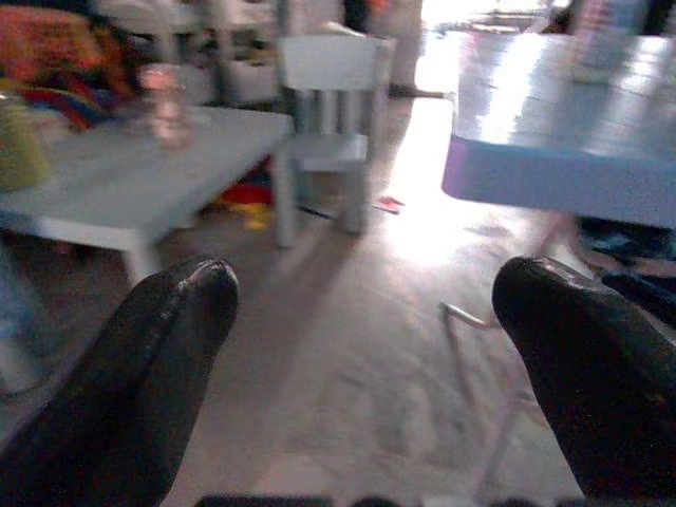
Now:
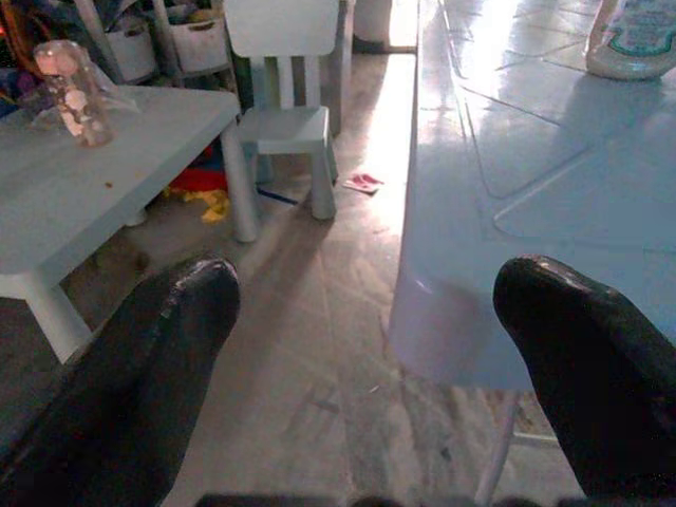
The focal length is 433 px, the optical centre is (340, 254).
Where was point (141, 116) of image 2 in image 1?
[212, 129]
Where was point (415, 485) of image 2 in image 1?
[432, 450]
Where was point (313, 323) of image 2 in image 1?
[343, 315]
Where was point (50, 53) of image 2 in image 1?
[158, 72]
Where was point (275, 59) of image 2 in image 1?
[320, 92]
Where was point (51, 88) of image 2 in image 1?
[153, 99]
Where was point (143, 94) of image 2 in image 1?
[214, 112]
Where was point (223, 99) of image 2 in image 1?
[280, 119]
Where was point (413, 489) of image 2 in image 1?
[430, 454]
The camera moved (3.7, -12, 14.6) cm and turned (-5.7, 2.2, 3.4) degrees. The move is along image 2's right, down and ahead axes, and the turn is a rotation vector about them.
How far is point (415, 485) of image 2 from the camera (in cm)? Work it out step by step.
In image 1: (432, 450)
Lens distortion: small
Without the rotation = (432, 450) rotated by (5.7, -2.2, -3.4) degrees = (421, 394)
Shift in y = 394 − 485 = -91 px
Pixels from centre = 394 − 254 = 140 px
Depth = (focal length × move down − pixels from centre × move ahead) ÷ shift = (433 × (-12) − 140 × 14.6) ÷ (-91) = (-5196 − 2044) ÷ (-91) = -7240 ÷ (-91) = 79.6 cm
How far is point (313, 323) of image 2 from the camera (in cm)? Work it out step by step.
In image 1: (343, 315)
Lens distortion: small
Without the rotation = (343, 315) rotated by (5.7, -2.2, -3.4) degrees = (329, 272)
Shift in y = 272 − 323 = -51 px
Pixels from centre = 272 − 254 = 18 px
Depth = (focal length × move down − pixels from centre × move ahead) ÷ shift = (433 × (-12) − 18 × 14.6) ÷ (-51) = (-5196 − 262.8) ÷ (-51) = -5458.8 ÷ (-51) = 107.0 cm
